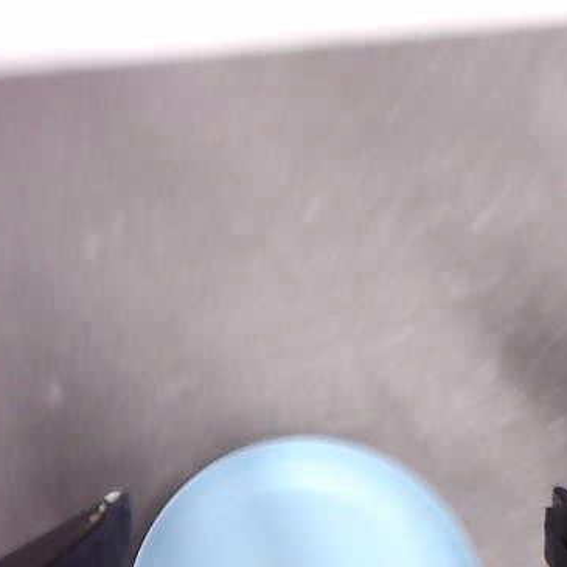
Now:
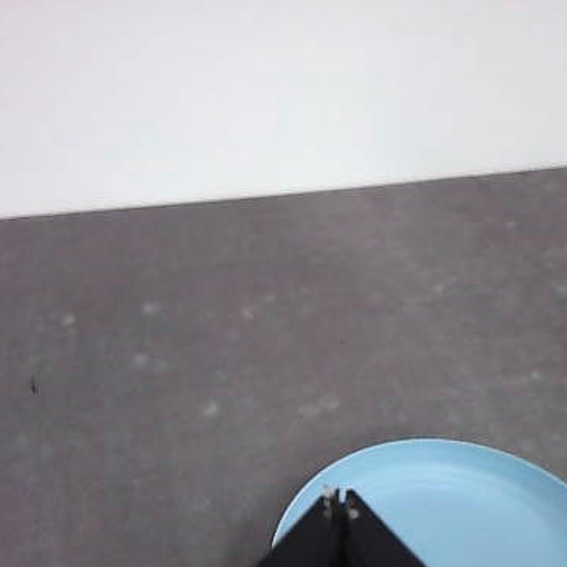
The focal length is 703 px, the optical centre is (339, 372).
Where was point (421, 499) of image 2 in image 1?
[285, 502]
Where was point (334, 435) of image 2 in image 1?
[196, 422]
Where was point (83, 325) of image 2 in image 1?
out of view
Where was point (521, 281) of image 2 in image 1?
[397, 205]
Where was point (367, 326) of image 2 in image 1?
[231, 270]
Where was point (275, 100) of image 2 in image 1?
out of view
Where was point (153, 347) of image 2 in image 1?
out of view
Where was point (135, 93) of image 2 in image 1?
out of view
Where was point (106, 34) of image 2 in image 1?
out of view
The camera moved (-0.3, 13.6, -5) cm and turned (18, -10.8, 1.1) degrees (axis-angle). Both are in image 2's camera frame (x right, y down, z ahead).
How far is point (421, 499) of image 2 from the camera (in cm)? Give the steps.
In image 1: (285, 502)
Lens distortion: small
Corrected for the turn = (285, 502) rotated by (-18, 10.8, -1.1) degrees = (426, 755)
Parallax in y = 755 - 499 = 256 px
Pixels from centre = 755 - 372 = 383 px
Depth = (focal length * move down - pixels from centre * move ahead) / parallax = (703 * 13.6 - 383 * (-5)) / 256 = (9560.8 - (-1915)) / 256 = 11475.8 / 256 = 44.8 cm
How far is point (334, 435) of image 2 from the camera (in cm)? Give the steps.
In image 1: (196, 422)
Lens distortion: small
Corrected for the turn = (196, 422) rotated by (-18, 10.8, -1.1) degrees = (329, 656)
Parallax in y = 656 - 435 = 221 px
Pixels from centre = 656 - 372 = 284 px
Depth = (focal length * move down - pixels from centre * move ahead) / parallax = (703 * 13.6 - 284 * (-5)) / 221 = (9560.8 - (-1420)) / 221 = 10980.8 / 221 = 49.7 cm
